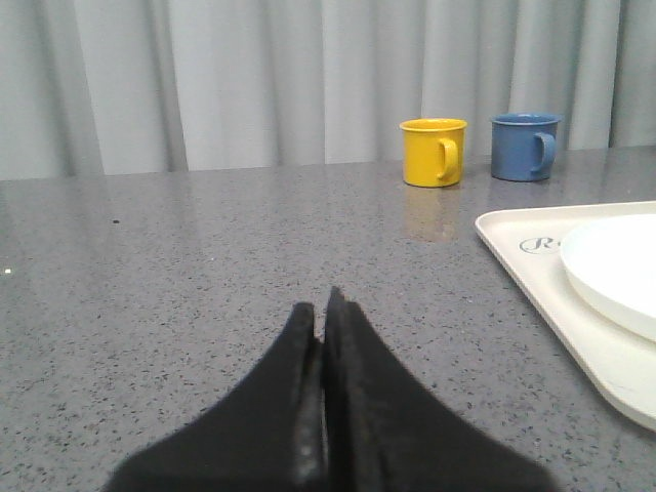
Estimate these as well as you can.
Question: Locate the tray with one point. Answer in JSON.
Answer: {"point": [533, 282]}

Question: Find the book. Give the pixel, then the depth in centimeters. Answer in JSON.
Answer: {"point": null, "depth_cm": null}

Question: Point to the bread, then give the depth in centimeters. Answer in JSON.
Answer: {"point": null, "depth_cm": null}

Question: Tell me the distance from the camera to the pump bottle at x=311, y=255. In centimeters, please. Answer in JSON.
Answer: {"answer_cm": null}

